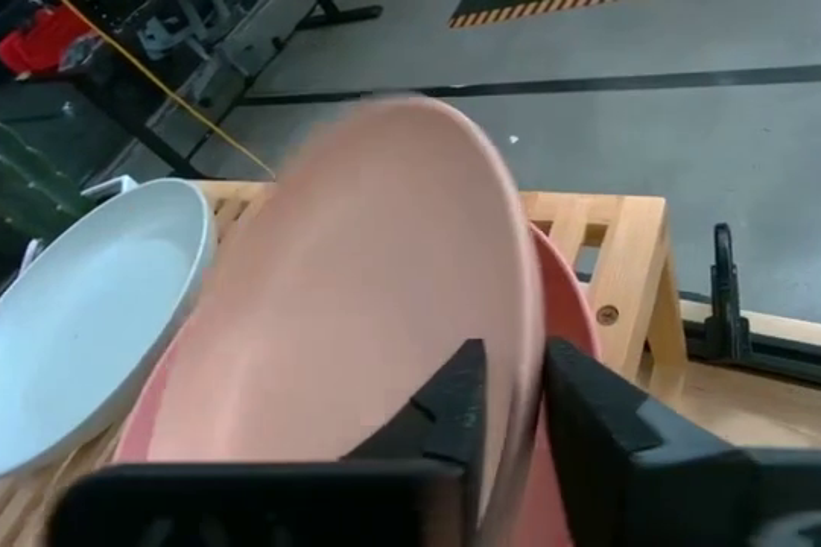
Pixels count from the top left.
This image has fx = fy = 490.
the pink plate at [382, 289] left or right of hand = left
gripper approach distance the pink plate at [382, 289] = 6.7 cm
